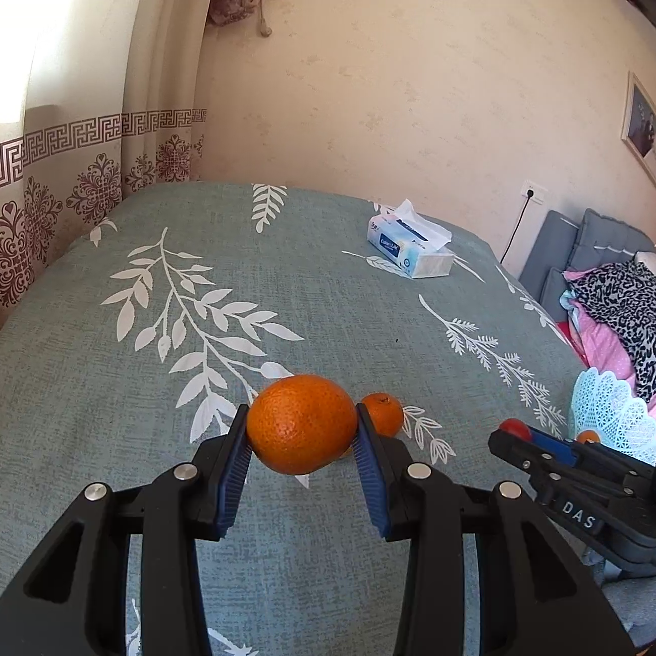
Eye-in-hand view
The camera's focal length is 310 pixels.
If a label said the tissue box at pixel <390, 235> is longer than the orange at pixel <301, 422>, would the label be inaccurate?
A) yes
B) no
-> B)
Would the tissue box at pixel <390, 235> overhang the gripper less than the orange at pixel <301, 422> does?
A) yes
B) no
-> B)
